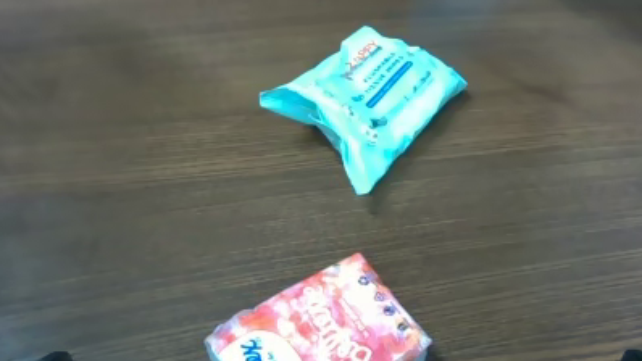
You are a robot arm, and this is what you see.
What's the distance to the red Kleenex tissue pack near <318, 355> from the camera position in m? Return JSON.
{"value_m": 0.198}

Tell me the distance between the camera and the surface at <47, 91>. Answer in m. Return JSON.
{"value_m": 0.344}

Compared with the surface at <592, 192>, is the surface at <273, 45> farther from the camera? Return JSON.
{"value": true}

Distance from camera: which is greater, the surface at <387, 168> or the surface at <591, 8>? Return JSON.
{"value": "surface at <591, 8>"}

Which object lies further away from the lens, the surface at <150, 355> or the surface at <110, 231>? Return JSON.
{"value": "surface at <110, 231>"}

